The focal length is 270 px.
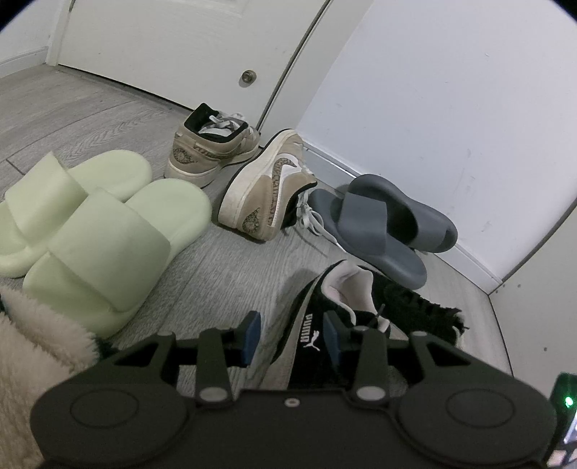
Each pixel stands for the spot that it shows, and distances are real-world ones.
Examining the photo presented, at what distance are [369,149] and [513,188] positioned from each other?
0.379m

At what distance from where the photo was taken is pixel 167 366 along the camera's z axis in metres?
0.071

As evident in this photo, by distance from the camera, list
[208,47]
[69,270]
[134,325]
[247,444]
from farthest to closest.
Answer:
[208,47]
[134,325]
[69,270]
[247,444]

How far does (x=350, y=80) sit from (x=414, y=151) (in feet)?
0.646

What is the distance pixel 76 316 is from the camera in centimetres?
15.2

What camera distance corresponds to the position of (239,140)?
36.3 cm

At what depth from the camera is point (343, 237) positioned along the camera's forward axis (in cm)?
41.6

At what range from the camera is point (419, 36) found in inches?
13.71

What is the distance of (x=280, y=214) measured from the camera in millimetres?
310

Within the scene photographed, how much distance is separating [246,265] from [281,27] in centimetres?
45.4

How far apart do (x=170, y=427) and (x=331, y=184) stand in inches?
22.34

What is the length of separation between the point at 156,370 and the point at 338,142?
542 mm

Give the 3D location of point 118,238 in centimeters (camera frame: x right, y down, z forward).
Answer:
(-14.3, -0.8, 18.2)

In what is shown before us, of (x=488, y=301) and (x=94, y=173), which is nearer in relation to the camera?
(x=94, y=173)

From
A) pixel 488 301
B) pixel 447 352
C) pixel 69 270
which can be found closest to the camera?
pixel 447 352

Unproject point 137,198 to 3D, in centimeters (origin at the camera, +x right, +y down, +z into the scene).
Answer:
(-17.9, -5.7, 26.2)

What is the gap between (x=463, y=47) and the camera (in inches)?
13.09

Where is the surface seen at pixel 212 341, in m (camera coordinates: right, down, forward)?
(-0.028, 0.031, 0.084)

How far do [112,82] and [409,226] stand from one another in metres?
0.834

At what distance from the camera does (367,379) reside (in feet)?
0.202

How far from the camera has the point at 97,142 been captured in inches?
13.03

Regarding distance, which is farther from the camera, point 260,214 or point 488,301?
point 488,301

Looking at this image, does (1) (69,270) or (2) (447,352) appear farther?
(1) (69,270)
